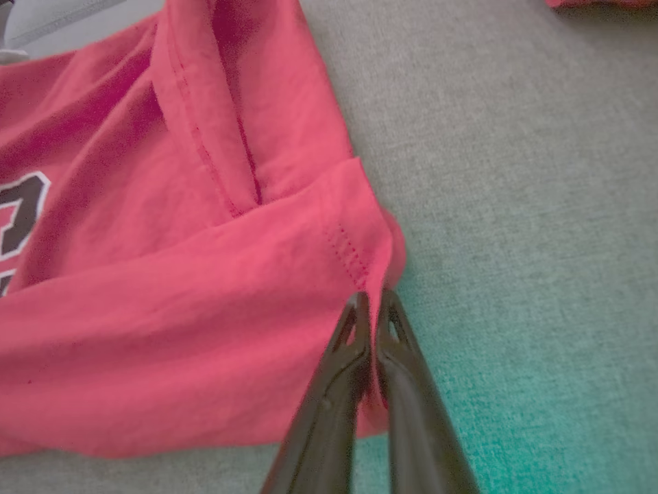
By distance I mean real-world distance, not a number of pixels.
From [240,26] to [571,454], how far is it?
0.23 meters

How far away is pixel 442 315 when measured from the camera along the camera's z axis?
0.11 m

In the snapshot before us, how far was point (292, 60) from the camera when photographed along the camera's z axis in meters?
0.17

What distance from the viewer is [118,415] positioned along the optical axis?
0.11 m

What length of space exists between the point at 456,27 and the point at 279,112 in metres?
0.10

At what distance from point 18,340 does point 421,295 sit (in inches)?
5.72

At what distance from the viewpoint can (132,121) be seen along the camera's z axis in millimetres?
165

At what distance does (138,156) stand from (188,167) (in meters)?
0.03

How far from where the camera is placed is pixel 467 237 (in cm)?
11.7

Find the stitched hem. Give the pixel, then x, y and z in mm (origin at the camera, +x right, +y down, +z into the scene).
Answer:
(341, 247), at (4, 0, 106)

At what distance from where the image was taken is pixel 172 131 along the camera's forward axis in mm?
153

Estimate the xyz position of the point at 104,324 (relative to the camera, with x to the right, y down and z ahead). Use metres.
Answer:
(-0.077, 0.027, 0.122)

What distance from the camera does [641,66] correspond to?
0.13 meters

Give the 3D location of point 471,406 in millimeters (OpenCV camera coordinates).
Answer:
(44, 49, 97)

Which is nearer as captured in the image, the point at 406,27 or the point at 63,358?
the point at 63,358

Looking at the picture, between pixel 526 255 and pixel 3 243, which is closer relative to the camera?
pixel 526 255

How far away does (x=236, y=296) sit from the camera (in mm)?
111

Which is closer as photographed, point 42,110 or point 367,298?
point 367,298
